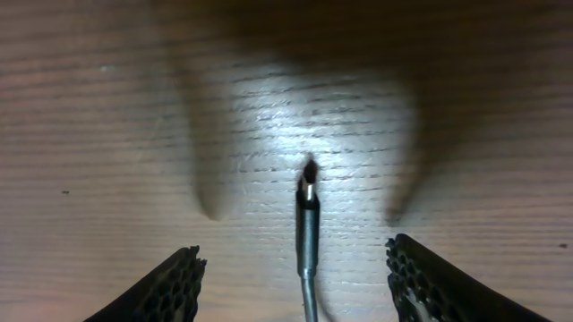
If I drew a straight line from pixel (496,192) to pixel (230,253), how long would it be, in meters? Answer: 0.096 m.
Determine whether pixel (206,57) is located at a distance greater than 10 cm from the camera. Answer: No.
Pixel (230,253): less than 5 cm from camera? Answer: No.
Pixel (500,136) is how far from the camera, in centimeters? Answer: 7.5 cm.
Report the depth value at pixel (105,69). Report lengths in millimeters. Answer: 73 mm.
